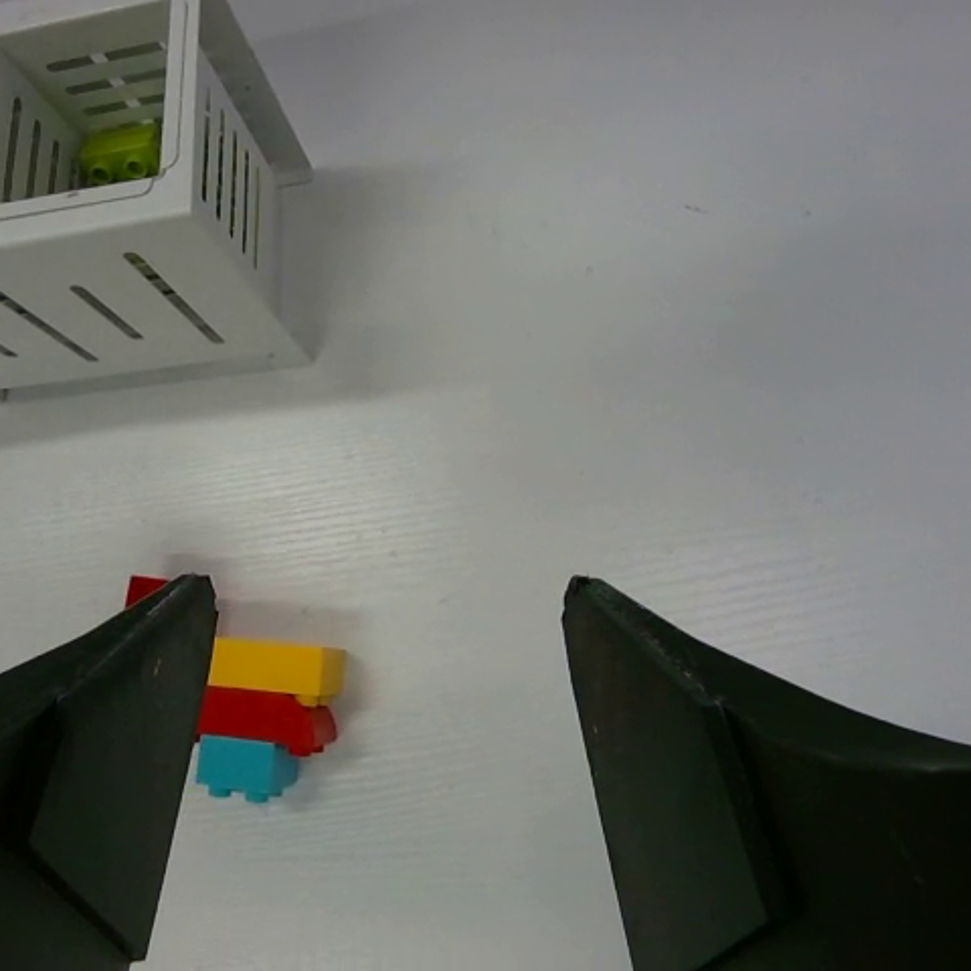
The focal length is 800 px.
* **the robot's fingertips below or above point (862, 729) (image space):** above
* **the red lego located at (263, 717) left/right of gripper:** left
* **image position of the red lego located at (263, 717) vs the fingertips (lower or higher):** lower
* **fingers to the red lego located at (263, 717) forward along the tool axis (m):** 0.053
